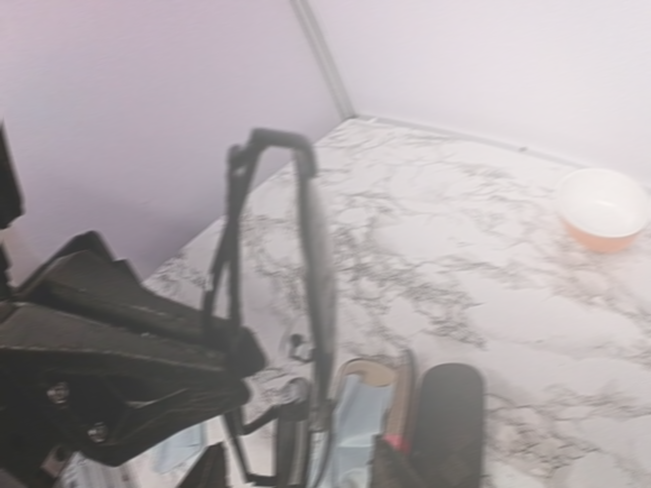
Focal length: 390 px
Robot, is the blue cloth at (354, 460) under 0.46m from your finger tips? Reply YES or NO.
YES
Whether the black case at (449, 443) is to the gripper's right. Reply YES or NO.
YES
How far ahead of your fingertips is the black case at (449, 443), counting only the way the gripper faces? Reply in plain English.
Close to 0.115m.
